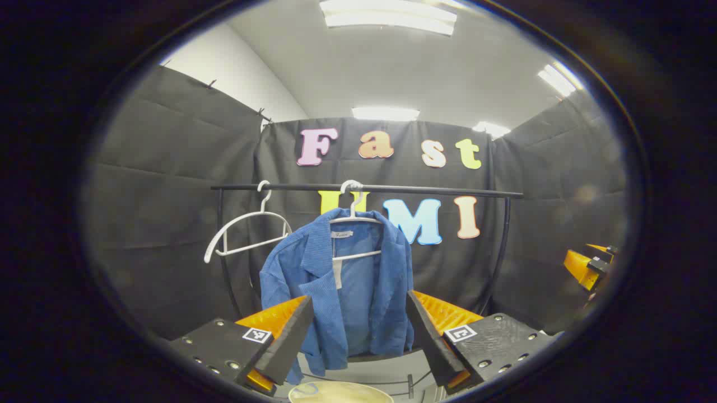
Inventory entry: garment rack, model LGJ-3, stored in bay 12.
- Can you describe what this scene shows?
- A fisheye view looks past two gripper jaws towards a blue jacket on a white hanger, hung from a black rail. An empty white hanger is to its left, and dark cloth covers the walls behind. Colourful letters are fixed to the back cloth, and ceiling lights shine above.
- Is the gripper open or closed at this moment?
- It is open.
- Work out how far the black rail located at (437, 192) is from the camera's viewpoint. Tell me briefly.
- Roughly 581 mm from the viewpoint.
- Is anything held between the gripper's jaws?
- No, nothing appears to be held.
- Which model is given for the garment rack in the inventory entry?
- The garment rack is model LGJ-3.
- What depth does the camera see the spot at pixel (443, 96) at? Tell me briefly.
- It's roughly 2048 mm from the lens.
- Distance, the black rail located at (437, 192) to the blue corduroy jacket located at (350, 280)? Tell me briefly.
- Roughly 460 mm in a straight line.
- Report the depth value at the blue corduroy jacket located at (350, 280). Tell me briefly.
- The depth is 570 mm.
